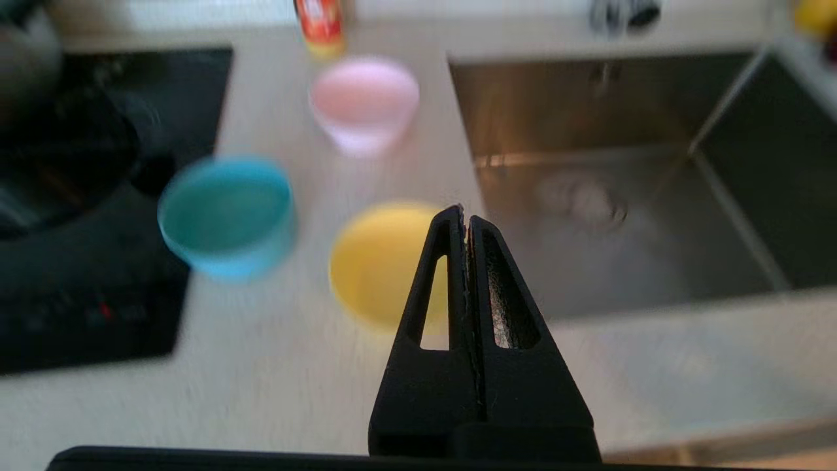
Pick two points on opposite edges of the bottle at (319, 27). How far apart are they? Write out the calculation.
Physical size ≈ 5.1 cm
Edge pixels: (302, 30), (341, 25)
Size in pixels = √((341 - 302)² + (30 - 25)²) = 39 px
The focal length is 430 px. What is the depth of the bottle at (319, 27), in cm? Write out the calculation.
Depth = focal length · physical size / size in pixels = 430 · 5.1 / 39 = 56.2 cm
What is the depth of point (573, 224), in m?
0.69
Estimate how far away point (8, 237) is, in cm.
41.1
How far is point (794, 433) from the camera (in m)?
0.34
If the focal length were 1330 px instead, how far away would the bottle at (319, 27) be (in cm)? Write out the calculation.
Depth = focal length · physical size / size in pixels = 1330 · 5.1 / 39 = 173.9 cm
